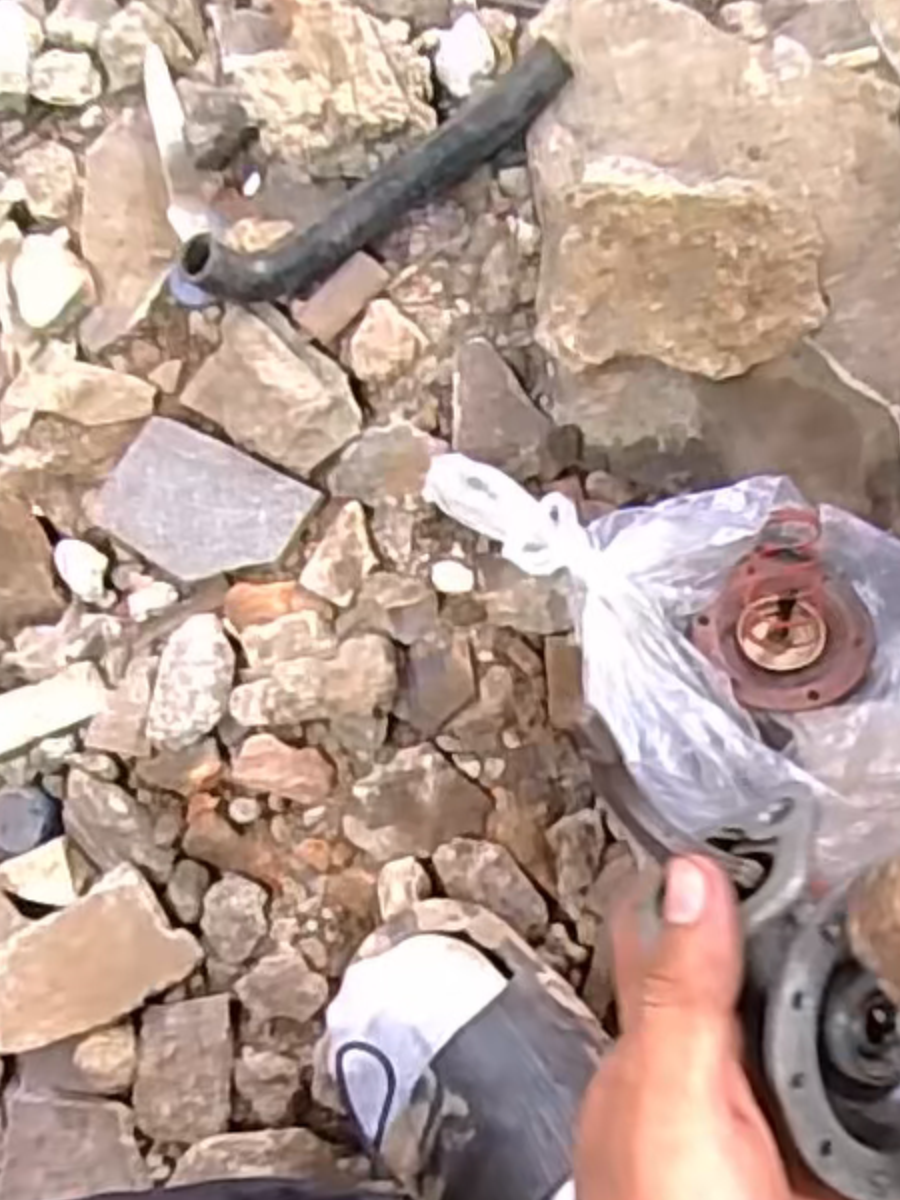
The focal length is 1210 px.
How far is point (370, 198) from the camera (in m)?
0.58
